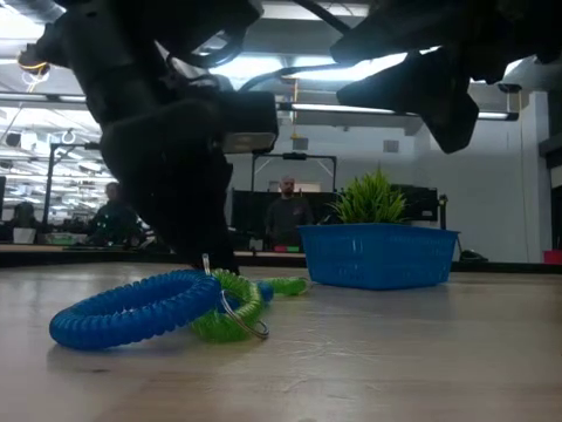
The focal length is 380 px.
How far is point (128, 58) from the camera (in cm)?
23.9
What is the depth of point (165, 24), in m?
0.230
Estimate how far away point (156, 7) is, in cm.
22.4
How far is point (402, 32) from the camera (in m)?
0.210
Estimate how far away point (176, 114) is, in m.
0.179
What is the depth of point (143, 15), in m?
0.227
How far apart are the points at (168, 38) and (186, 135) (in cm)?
9.8
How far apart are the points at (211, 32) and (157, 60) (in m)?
0.042
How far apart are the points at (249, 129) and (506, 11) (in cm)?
17.0
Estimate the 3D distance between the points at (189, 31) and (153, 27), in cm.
2.4
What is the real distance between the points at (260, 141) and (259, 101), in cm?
3.2
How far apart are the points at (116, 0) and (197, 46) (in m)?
0.056
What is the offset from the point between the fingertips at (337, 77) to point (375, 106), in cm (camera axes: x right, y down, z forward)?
2.6, 1.4, 1.6
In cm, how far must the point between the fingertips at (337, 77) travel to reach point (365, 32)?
3.3
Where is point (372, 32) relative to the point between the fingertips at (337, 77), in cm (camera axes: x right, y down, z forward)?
1.9, -1.7, -2.5
